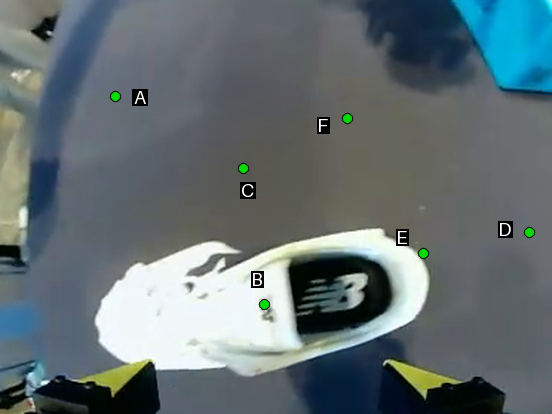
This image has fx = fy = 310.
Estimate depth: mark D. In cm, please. 25.3 cm.
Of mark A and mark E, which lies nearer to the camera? Mark E.
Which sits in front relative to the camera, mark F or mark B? Mark B.
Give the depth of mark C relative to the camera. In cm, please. 30.9 cm.
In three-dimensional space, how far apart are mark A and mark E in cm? 40.8 cm.
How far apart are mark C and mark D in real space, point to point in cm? 31.1 cm.
